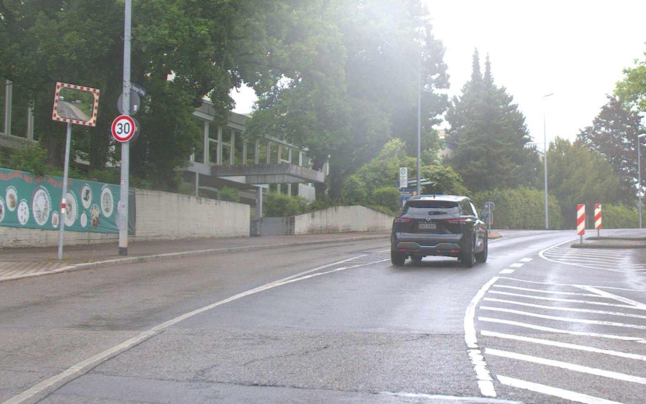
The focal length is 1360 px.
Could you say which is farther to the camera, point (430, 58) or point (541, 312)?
point (430, 58)

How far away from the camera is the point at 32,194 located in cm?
3463

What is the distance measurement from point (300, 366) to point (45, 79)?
1057 inches

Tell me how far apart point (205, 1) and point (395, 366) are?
24.1 m

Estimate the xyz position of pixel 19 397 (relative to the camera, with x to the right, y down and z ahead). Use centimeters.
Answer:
(-218, 140, 979)

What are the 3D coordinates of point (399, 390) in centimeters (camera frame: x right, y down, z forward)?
(58, 141, 1027)

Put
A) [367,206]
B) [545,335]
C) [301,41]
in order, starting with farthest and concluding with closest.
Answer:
[367,206]
[301,41]
[545,335]

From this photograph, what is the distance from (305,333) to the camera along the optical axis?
14.5 m

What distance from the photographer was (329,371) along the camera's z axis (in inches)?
438

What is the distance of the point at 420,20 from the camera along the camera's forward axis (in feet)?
206

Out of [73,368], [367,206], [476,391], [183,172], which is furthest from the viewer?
[367,206]

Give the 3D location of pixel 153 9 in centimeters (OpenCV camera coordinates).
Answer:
(-419, -471, 3353)

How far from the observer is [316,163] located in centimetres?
6490

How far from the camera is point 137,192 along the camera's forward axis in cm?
4074

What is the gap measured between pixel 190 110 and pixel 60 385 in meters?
34.7

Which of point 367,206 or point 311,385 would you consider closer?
point 311,385

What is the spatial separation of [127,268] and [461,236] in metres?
7.52

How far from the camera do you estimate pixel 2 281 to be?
21.7 metres

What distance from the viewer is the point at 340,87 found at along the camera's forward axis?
50943mm

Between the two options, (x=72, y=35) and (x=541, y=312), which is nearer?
(x=541, y=312)

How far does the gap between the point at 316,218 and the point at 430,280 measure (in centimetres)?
3484

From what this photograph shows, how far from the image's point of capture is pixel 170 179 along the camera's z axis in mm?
46755

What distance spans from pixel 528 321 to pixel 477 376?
206 inches
